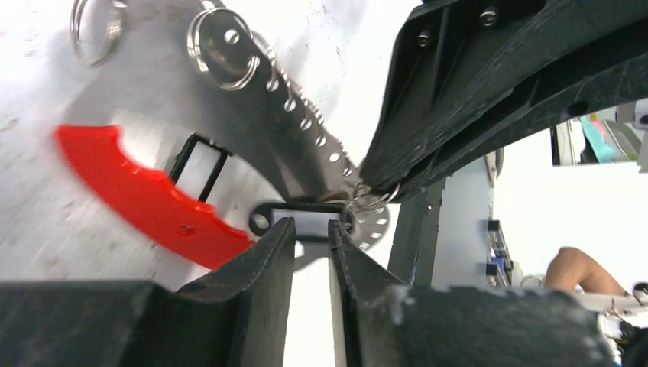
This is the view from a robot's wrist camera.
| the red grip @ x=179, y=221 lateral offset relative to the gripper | left: 5.5 cm |
